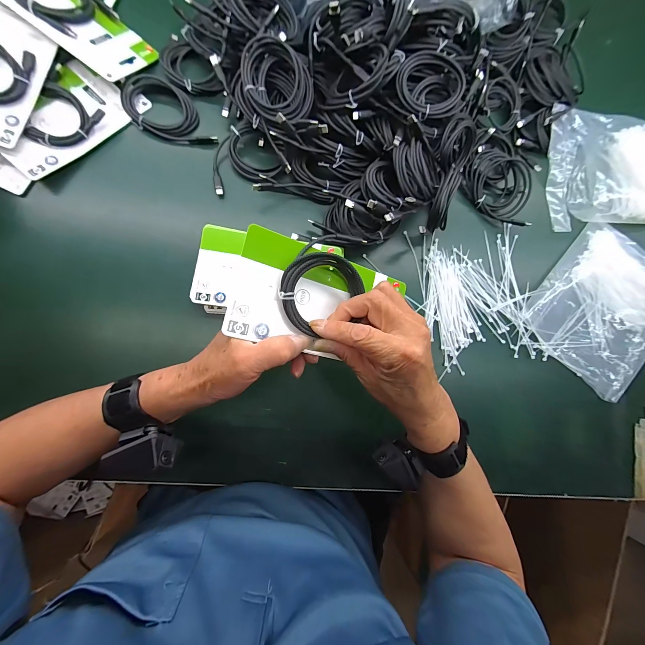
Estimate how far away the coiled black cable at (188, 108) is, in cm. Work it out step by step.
Opposite edges: (121, 85), (217, 143)
True size ≈ 14.7 cm
Size in the image = √((217 - 121)² + (143 - 85)²) = 112 px
Focal length ≈ 280 px
Distance = focal length · true size / size in the image = 280 · 14.7 / 112 = 36.8 cm
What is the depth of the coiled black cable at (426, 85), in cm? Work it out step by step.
Opposite edges: (395, 85), (466, 85)
True size ≈ 8.7 cm
Size in the image = 466 - 395 = 71 px
Distance = focal length · true size / size in the image = 280 · 8.7 / 71 = 34.3 cm
